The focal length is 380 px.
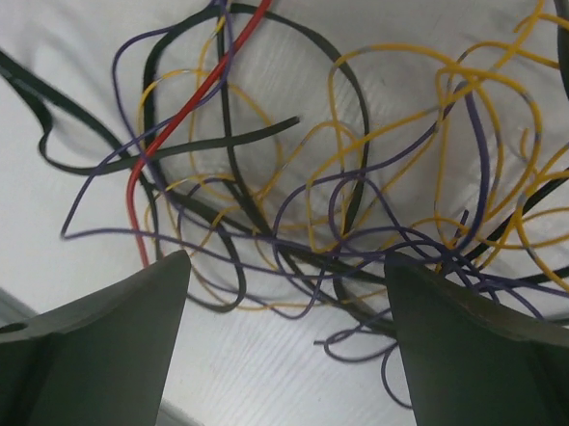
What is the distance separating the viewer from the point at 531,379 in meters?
0.06

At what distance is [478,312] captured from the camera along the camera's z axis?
87 mm

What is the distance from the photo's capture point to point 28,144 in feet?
0.70

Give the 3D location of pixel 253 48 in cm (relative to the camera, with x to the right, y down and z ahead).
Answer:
(-1.4, -7.3, 17.0)

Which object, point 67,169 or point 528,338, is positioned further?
point 67,169

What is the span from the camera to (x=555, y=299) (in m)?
0.16

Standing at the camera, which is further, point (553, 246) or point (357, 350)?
point (357, 350)

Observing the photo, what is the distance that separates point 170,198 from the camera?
192mm

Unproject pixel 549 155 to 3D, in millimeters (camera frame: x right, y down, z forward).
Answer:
(107, -23, 150)

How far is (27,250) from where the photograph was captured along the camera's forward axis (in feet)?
0.78

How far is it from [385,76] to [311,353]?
0.474 feet

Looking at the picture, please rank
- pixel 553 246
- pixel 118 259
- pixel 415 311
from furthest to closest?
pixel 118 259 > pixel 553 246 > pixel 415 311

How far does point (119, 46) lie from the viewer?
0.18 metres

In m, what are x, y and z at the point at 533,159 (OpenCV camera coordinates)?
(0.098, -0.021, 0.147)

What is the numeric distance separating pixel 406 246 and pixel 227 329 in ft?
0.37

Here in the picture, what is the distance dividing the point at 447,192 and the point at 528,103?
0.149 feet

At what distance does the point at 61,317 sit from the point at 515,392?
0.09 metres

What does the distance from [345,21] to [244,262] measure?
122mm

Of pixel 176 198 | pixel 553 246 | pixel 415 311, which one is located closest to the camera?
pixel 415 311

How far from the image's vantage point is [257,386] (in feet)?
0.73

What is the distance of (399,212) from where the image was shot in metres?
0.17

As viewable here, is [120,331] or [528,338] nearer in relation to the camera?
[528,338]

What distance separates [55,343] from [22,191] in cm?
19.8
